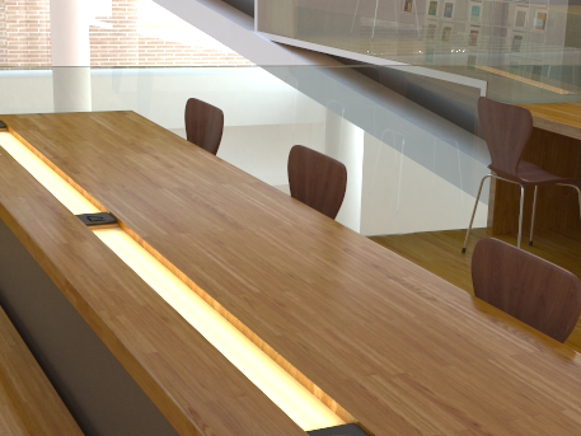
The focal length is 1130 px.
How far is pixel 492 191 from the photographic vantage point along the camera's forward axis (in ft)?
16.9

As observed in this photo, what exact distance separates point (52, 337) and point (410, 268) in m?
0.85

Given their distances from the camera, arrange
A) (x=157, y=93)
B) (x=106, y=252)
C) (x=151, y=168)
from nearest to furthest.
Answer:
(x=106, y=252), (x=151, y=168), (x=157, y=93)

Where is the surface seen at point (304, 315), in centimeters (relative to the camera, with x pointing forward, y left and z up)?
(223, -3, -19)

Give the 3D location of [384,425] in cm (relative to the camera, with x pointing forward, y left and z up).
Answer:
(173, -15, -32)

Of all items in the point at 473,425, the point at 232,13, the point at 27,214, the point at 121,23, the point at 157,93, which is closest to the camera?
the point at 473,425

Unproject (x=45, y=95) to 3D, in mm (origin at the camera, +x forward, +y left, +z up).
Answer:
(4500, 940, 467)

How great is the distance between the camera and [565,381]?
191 cm

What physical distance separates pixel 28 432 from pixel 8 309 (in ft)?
2.74

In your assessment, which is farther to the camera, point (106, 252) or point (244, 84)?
point (244, 84)

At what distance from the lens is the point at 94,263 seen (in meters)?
2.54

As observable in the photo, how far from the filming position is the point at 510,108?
4483 mm

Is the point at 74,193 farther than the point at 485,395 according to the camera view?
Yes

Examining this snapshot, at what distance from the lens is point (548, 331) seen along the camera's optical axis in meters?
2.28

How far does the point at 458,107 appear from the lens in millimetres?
5110

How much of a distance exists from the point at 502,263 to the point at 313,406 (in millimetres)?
757

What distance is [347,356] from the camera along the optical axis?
6.61 feet

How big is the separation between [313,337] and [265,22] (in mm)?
6743

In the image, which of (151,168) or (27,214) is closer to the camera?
(27,214)

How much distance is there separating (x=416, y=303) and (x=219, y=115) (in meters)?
1.91

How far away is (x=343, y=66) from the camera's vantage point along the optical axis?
4.88 metres

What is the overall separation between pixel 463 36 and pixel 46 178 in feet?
11.9

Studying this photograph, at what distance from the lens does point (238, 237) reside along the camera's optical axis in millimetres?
2784
